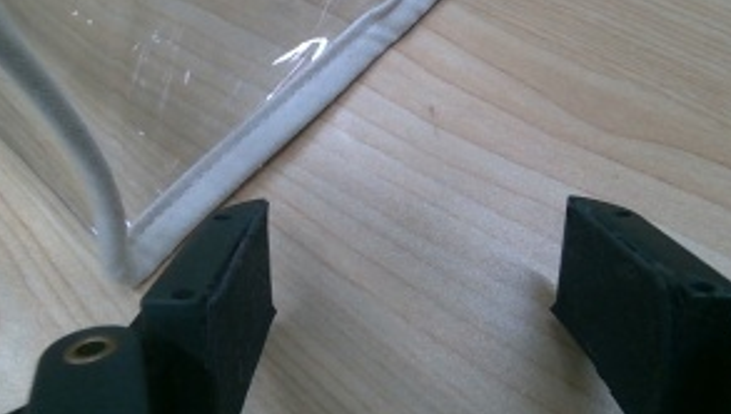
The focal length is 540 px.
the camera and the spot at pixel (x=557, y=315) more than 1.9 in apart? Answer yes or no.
yes
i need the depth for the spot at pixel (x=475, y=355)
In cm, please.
~10.5 cm
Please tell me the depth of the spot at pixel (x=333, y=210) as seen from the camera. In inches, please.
~4.9 in
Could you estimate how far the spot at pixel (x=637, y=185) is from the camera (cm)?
~12.2 cm
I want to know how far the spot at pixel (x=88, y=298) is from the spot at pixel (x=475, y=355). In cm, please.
~8.2 cm
